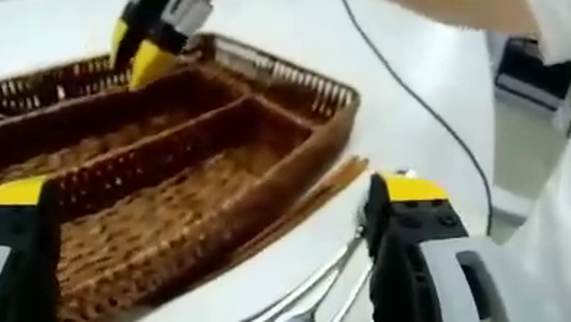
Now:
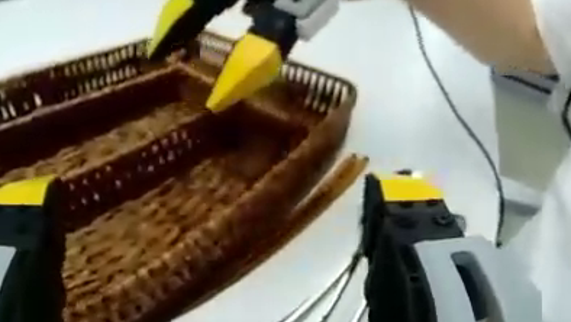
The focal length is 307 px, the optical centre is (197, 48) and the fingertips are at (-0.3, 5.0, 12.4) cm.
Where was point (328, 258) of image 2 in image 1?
[328, 243]
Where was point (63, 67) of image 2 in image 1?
[87, 63]
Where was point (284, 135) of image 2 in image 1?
[291, 134]
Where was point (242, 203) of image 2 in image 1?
[250, 193]
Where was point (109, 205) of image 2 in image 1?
[130, 189]
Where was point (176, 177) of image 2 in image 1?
[192, 167]
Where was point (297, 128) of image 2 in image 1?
[303, 128]
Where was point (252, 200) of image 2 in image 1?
[259, 191]
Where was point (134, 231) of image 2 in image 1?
[151, 214]
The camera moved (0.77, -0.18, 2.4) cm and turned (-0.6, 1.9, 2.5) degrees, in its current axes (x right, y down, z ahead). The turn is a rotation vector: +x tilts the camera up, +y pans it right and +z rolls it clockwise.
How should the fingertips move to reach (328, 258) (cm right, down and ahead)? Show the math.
In image 1: (328, 243)
Lens distortion: too large to triangulate
Estimated depth ≈ 15.4 cm
Right of the camera ≈ 8.7 cm
Down from the camera ≈ 13.9 cm
From the fingertips = (right, down, depth) - fingertips = (8.7, 13.9, 15.4) - (-0.3, 5.0, 12.4) = (9.0, 8.9, 3.0) cm
Between the fingers? no
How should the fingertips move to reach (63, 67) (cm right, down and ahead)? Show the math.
In image 1: (87, 63)
Lens distortion: too large to triangulate
Estimated depth ≈ 31.3 cm
Right of the camera ≈ -14.7 cm
Down from the camera ≈ 2.1 cm
From the fingertips = (right, down, depth) - fingertips = (-14.7, 2.1, 31.3) - (-0.3, 5.0, 12.4) = (-14.4, -2.9, 18.9) cm
Between the fingers? no
